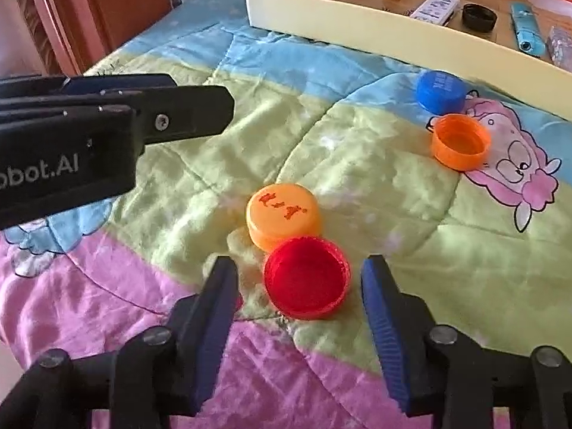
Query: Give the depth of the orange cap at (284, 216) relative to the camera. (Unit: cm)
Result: 14.2
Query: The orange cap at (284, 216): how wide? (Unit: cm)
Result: 3.0
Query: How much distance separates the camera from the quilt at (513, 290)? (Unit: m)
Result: 0.125
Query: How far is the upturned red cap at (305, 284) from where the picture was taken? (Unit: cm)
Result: 13.0
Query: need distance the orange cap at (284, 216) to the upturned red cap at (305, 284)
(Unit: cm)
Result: 2.8
